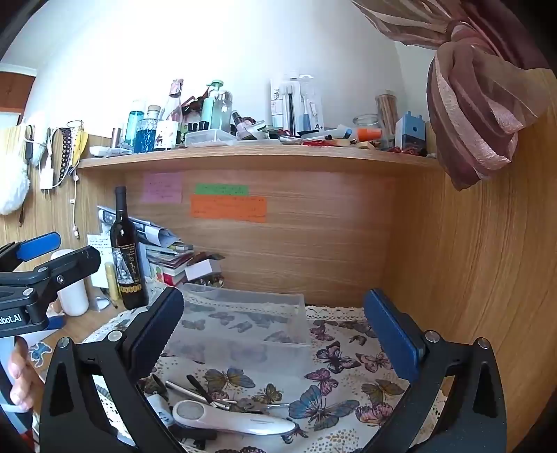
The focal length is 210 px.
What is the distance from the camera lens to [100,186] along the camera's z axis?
18.01 inches

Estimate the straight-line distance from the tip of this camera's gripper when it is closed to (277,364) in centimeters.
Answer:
23.0

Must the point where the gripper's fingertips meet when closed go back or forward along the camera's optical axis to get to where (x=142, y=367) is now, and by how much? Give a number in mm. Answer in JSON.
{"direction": "back", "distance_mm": 71}

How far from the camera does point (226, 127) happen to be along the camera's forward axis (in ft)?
1.327

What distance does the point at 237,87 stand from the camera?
495 mm

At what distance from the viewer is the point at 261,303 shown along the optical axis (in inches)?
18.75

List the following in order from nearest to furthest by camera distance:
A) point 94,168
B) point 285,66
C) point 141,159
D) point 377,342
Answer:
point 141,159 < point 377,342 < point 94,168 < point 285,66

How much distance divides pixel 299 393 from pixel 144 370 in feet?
0.929

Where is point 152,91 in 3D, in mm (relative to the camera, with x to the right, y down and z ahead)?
(-403, -471, 525)

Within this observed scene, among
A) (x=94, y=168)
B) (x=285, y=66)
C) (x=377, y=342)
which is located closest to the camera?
(x=377, y=342)

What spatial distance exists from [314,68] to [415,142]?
1.148ft

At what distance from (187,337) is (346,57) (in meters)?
0.750

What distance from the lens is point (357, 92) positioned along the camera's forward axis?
450mm

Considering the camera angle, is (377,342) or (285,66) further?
(285,66)

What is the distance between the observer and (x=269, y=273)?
1.816 feet

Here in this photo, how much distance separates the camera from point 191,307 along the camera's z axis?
464mm

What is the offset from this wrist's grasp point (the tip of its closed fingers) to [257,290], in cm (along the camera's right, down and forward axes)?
(-4.2, 12.2, 43.6)

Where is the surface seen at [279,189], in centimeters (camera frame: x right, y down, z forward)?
(1.5, -10.0, 51.1)

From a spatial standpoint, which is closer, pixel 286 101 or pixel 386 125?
pixel 386 125

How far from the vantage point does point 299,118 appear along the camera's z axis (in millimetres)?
436

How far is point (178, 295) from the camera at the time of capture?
0.101 meters

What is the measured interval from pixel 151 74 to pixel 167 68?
7.5cm

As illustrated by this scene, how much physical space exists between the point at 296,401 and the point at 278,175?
1.519ft

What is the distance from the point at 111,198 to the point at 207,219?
1.061 feet

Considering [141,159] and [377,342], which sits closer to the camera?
[141,159]

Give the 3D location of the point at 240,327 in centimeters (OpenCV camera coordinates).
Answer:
(-6.7, 20.0, 41.4)

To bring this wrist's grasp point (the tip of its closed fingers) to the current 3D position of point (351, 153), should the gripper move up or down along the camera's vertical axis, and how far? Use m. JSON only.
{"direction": "up", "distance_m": 0.144}
